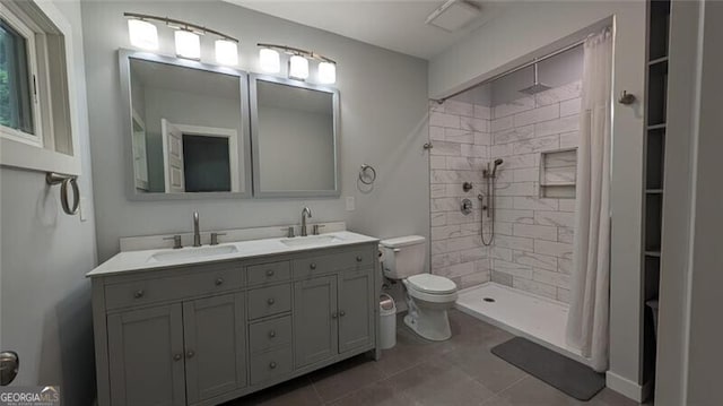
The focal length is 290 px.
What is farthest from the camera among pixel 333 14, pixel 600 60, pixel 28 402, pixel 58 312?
pixel 333 14

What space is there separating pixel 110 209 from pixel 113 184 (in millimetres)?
152

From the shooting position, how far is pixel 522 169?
321cm

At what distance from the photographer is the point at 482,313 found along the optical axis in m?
2.71

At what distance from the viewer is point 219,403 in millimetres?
1574

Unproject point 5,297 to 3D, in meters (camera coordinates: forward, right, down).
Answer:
(0.92, -1.13, 0.30)

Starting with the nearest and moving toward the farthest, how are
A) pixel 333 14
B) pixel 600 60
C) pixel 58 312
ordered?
pixel 58 312 < pixel 600 60 < pixel 333 14

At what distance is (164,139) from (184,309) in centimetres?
110

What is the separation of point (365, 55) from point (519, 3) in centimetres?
123

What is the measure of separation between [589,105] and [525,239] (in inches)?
66.6

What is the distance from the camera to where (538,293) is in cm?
311

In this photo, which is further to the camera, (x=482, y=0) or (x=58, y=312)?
(x=482, y=0)

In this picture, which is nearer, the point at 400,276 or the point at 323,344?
the point at 323,344

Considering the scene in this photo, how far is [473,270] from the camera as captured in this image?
3.39 metres

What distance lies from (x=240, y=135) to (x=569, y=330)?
109 inches

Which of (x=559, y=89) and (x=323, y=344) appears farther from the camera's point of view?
(x=559, y=89)

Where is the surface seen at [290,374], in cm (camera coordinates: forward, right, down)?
(177, -43, 105)

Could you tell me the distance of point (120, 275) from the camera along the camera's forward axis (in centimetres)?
135

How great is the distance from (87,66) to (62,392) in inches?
67.4

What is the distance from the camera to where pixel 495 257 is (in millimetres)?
3502

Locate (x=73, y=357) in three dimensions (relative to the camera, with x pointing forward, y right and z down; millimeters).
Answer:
(1416, -1412, 760)

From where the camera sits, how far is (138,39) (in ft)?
5.74

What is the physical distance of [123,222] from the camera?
1773 millimetres
